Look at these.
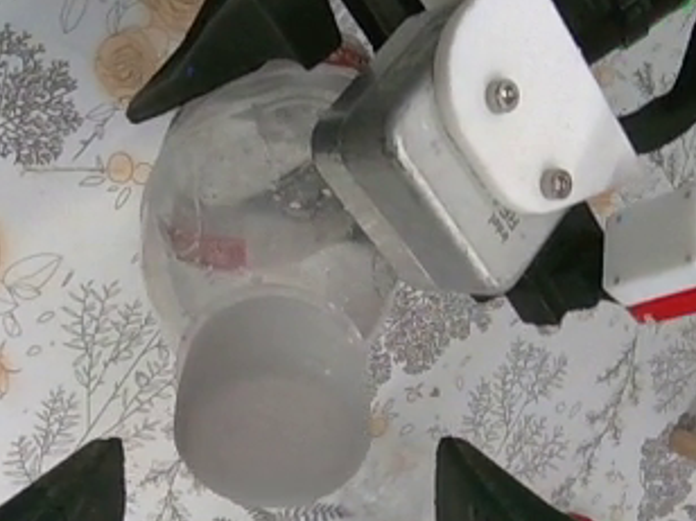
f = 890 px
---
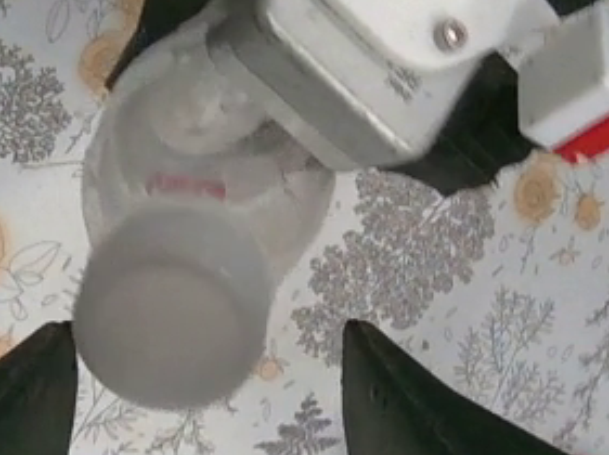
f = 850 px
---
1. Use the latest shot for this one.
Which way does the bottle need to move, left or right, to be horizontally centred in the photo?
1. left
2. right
2. right
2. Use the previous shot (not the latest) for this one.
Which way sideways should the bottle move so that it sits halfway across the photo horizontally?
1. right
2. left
1. right
